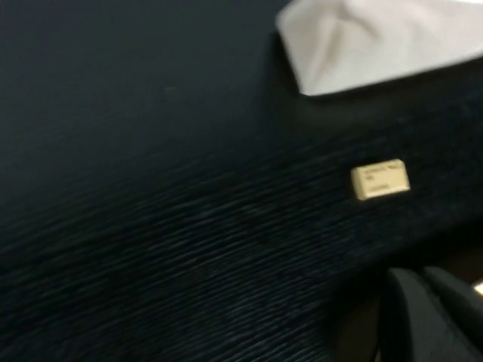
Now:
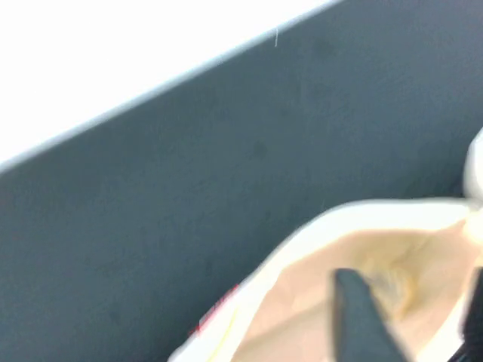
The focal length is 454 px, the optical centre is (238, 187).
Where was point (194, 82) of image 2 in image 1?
out of view
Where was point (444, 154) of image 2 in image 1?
out of view
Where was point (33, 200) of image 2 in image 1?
out of view
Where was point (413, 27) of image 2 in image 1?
out of view
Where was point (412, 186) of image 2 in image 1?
out of view
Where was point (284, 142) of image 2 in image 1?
out of view
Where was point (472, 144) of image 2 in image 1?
out of view
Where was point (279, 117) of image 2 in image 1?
out of view
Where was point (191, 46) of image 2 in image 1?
out of view
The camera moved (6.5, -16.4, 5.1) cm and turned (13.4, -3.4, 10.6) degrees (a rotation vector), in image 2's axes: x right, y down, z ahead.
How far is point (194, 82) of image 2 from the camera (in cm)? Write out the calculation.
In image 1: out of view, so can't triangulate
Depth by eye ≈ 42.8 cm
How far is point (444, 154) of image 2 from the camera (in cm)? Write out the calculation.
In image 1: out of view, so can't triangulate
Depth by eye ≈ 40.1 cm
